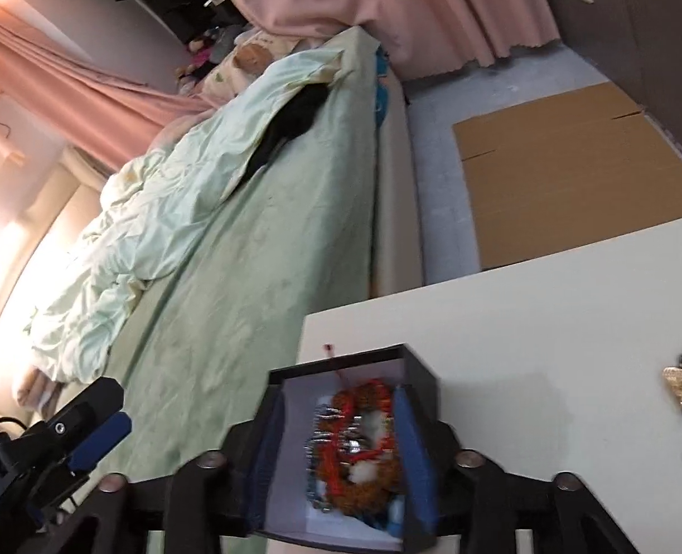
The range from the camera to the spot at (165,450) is 0.343 metres.
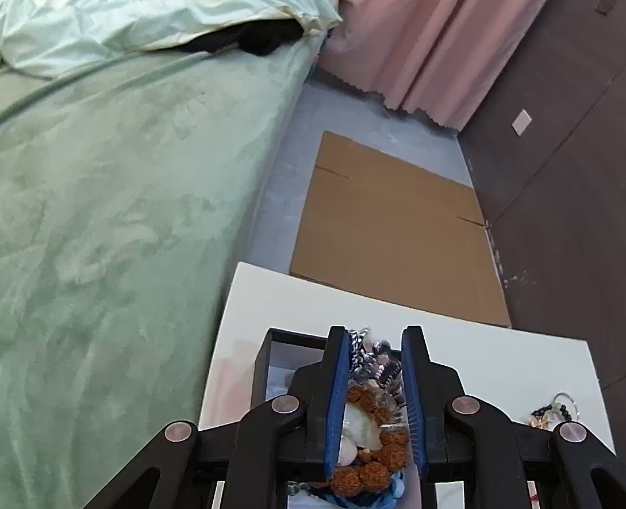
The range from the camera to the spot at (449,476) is 0.063 metres.
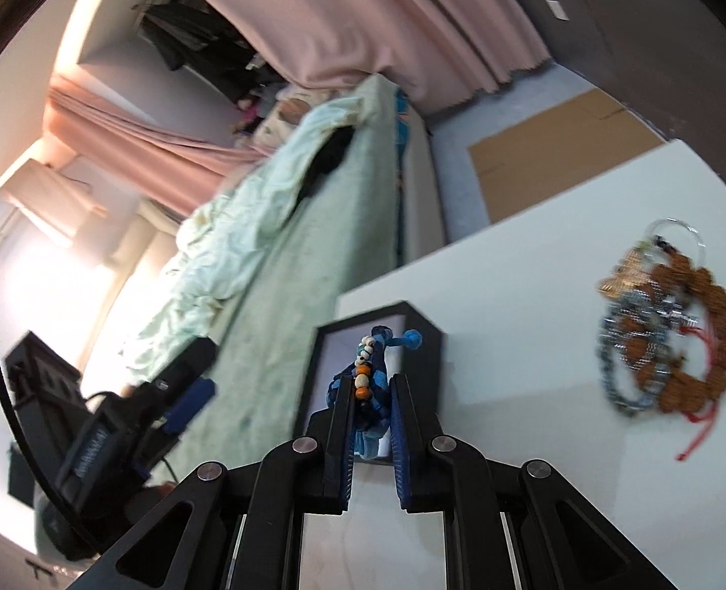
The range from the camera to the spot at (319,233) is 0.573 metres.
